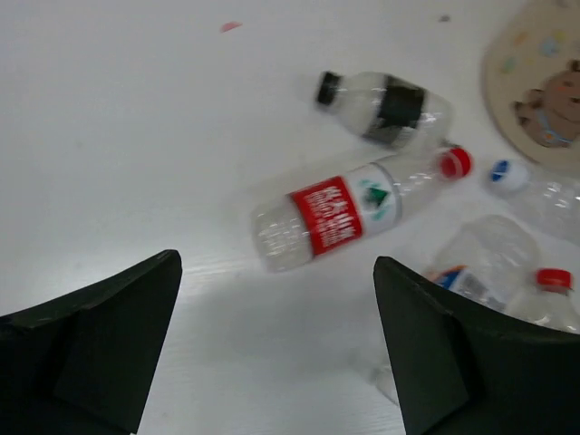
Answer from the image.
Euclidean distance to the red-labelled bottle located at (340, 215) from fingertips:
15.9 centimetres
